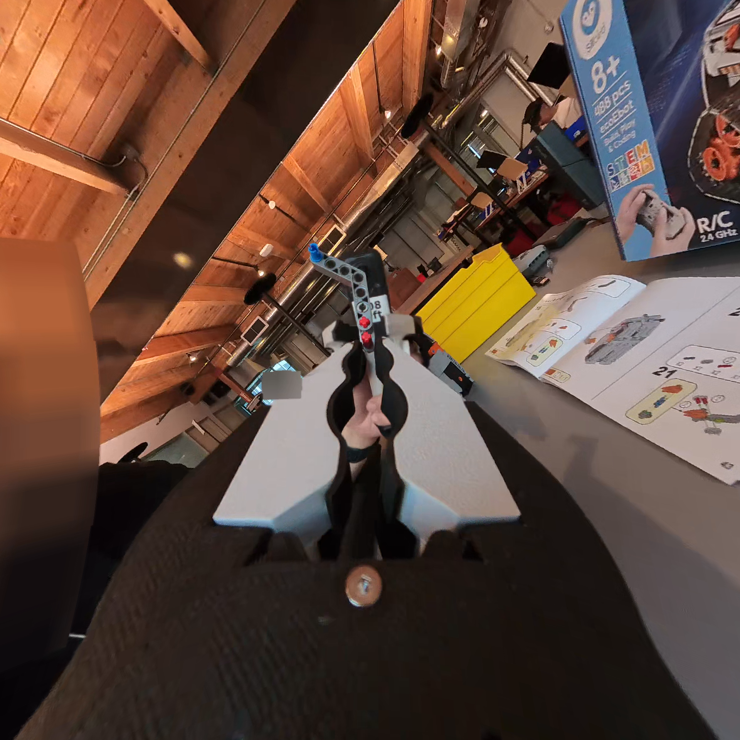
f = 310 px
The camera is separated from pixel (166, 90) by 2.59 meters.
A straight line from pixel (105, 293) to pixel (123, 119) would be 1.53 meters long.
Pixel (719, 291) is at a depth of 0.21 meters.
Between pixel (398, 22) and pixel (105, 293), the nearer to the camera turns out to be pixel (105, 293).
